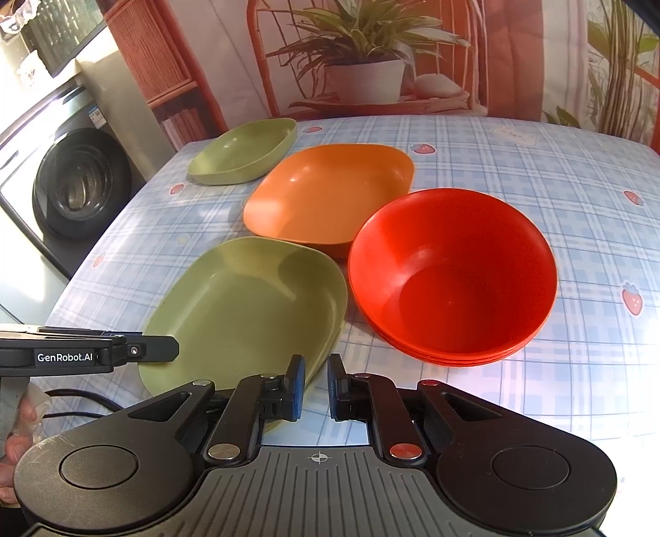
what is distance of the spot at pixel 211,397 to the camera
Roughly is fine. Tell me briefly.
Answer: Roughly 85 millimetres.
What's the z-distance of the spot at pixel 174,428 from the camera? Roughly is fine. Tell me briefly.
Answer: About 61 millimetres from the camera.
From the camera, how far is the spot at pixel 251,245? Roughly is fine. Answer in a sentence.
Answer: The spot at pixel 251,245 sits about 226 millimetres away.
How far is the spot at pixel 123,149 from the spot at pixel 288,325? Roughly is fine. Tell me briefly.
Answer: Roughly 1557 millimetres.
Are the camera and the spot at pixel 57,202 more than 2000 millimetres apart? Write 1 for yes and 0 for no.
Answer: 0
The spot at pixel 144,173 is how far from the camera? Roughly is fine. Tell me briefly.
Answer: 1336 millimetres.
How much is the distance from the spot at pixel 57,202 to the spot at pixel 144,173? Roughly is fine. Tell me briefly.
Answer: Straight line: 509 millimetres.
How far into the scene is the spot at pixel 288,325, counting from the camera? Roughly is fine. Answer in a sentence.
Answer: The camera is 202 millimetres from the spot at pixel 288,325.
